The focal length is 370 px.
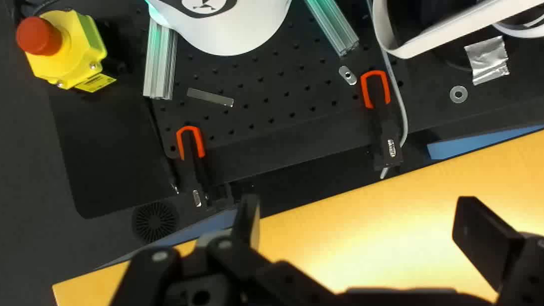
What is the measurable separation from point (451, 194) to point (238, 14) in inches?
14.04

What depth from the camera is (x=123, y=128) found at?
477 mm

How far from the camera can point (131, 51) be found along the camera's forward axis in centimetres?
47.5

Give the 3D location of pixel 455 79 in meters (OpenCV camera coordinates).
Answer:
(0.207, -0.082, 0.403)

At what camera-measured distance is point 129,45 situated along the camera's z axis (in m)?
0.476

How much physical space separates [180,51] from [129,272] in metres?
0.396

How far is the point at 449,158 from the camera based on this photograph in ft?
1.613

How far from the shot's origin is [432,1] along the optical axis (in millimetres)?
354

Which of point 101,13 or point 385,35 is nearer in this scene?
point 385,35

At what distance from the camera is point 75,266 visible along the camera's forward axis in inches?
64.66

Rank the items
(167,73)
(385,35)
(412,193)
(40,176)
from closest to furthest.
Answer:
(385,35)
(167,73)
(412,193)
(40,176)

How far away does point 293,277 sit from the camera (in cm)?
9.1

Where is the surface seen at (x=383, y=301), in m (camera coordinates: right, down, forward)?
(0.028, 0.038, 0.091)

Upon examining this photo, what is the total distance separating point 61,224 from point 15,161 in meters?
0.355

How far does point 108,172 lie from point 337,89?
30.7cm

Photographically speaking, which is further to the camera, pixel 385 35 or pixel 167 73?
pixel 167 73

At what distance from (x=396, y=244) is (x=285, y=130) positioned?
226 mm

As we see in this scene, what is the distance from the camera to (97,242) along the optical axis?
1.621 meters

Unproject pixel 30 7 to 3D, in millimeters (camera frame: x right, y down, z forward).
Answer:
(-333, -201, 526)

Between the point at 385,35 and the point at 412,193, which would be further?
the point at 412,193

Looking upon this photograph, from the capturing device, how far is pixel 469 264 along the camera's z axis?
47.7 centimetres

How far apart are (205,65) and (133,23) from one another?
0.114 m

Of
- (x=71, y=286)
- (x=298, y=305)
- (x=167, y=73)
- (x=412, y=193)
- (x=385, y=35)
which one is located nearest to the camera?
(x=298, y=305)
